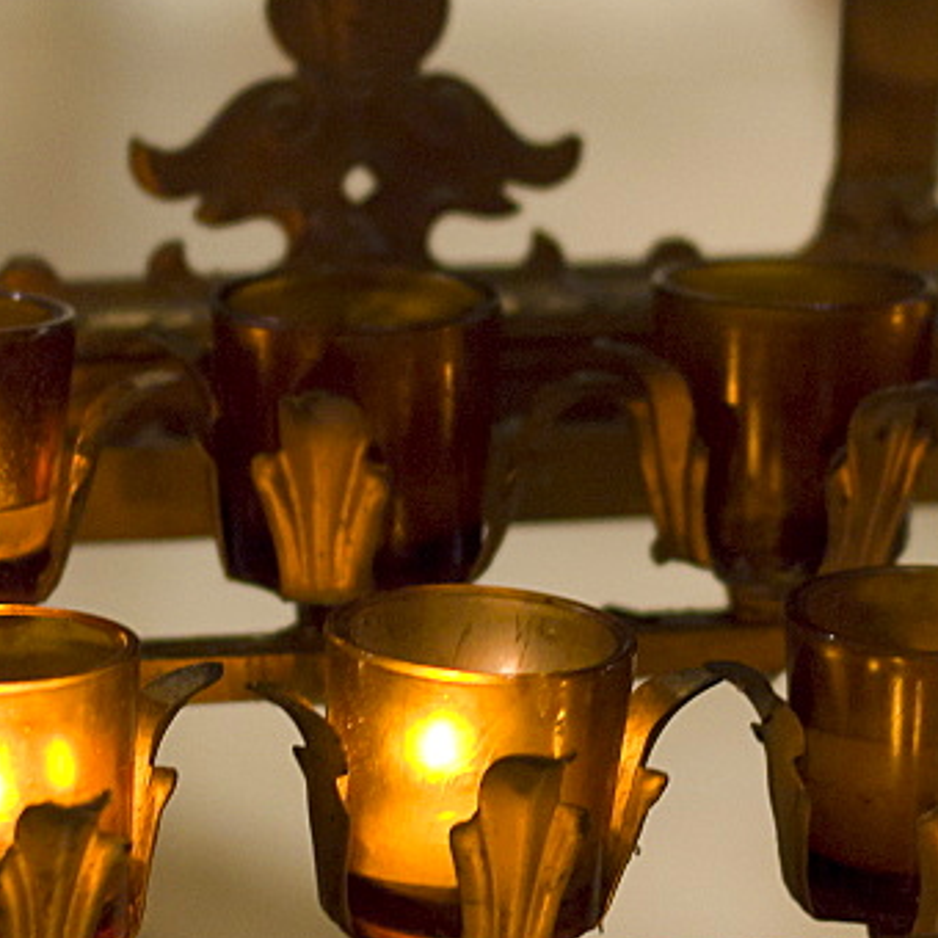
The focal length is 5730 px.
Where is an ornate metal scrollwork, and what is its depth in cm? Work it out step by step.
Pixel: (357, 120)
Edge pixels: (142, 186), (462, 81)
Span in the image = sqrt((462 - 142)^2 + (186 - 81)^2) = 337 px
Actual span: about 8.0 cm
Depth = focal length * actual span / span in the image = 5730 * 8.0 / 337 = 136.0 cm
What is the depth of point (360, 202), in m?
1.38
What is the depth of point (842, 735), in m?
1.14
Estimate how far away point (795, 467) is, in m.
1.26
